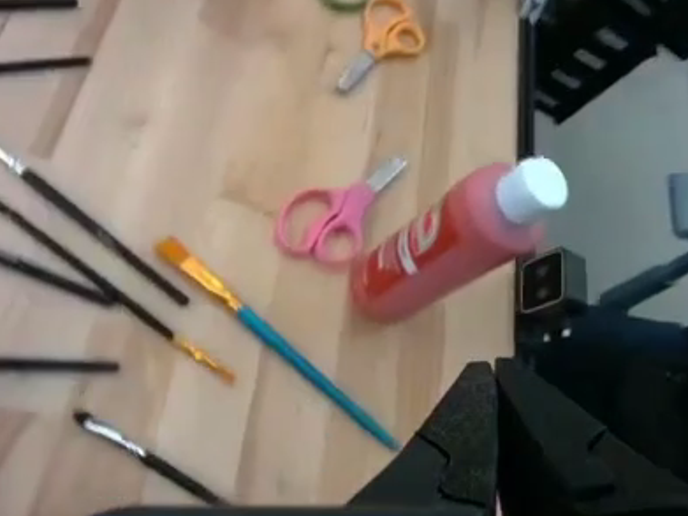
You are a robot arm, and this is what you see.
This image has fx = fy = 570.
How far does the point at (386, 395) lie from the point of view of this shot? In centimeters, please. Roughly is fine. ~36 cm
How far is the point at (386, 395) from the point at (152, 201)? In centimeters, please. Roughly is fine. ~18 cm
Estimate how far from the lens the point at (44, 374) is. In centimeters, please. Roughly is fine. ~30 cm
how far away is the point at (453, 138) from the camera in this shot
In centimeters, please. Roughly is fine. ~47 cm
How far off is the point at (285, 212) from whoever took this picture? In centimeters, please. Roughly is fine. ~38 cm
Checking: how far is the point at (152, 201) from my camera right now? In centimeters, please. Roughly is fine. ~35 cm
